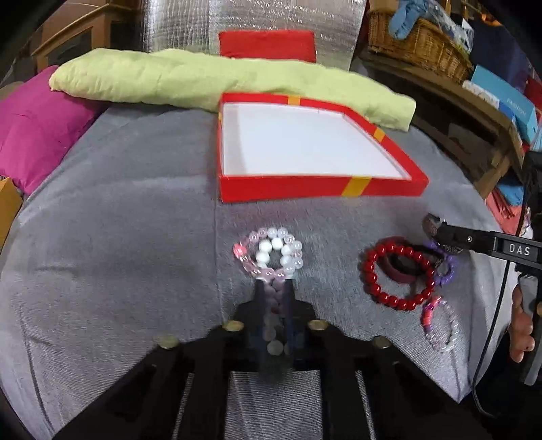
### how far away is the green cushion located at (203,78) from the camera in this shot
275 mm

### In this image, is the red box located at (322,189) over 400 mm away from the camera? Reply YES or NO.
NO

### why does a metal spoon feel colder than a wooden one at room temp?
Metal conducts heat away from your hand faster than wood does.

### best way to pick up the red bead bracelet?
Pinch a few beads, lift gently.

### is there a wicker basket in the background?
Yes, there's a wicker basket at the back.

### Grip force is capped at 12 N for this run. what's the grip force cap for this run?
The grip force is capped at 12 N.

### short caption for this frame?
Gripper over beaded jewelry and an open tray

